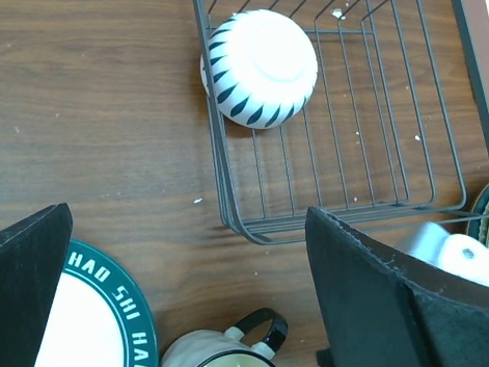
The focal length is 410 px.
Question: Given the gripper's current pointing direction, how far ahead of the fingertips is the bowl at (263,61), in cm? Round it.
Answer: 20cm

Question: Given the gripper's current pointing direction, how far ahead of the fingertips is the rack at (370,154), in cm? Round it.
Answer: 21cm

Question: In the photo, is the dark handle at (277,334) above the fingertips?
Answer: no

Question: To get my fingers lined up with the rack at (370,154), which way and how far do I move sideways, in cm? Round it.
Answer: right by 19cm

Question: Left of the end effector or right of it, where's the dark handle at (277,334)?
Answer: right

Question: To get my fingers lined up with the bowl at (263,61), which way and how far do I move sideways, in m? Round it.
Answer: right by 0.06m

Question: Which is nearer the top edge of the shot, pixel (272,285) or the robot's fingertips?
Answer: the robot's fingertips

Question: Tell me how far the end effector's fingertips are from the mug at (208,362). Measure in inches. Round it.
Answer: 7in

